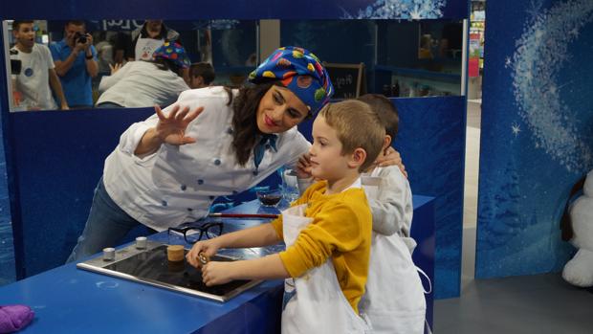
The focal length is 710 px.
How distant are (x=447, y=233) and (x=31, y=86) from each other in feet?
7.85

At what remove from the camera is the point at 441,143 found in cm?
397

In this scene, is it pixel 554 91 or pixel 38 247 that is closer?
pixel 38 247

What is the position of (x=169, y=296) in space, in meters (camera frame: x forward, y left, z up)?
(1.79, 0.32, -0.33)

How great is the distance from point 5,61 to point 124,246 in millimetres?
1377

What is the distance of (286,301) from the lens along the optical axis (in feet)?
6.17

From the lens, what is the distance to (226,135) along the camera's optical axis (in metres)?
2.42

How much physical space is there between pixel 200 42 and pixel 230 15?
0.20m

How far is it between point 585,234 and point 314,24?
2.05m

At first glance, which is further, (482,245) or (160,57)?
(482,245)

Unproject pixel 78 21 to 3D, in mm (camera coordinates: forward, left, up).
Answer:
(3129, 966, 645)

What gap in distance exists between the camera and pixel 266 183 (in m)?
3.72

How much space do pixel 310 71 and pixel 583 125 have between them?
2.69m

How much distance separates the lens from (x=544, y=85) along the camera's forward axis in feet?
13.6

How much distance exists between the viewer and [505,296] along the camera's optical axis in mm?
4133

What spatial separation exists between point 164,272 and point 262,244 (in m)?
0.31

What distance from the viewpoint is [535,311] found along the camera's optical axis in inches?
153

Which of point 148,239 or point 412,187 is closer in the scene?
point 148,239

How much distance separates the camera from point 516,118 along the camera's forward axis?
13.6 ft

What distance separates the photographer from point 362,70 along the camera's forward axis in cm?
371

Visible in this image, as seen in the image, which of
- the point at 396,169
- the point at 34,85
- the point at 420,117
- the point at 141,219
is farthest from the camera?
the point at 420,117

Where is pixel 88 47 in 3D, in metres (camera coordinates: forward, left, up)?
(3.19, 0.94, 0.54)

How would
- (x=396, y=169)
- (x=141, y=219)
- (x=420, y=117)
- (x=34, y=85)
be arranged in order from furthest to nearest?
(x=420, y=117) → (x=34, y=85) → (x=141, y=219) → (x=396, y=169)
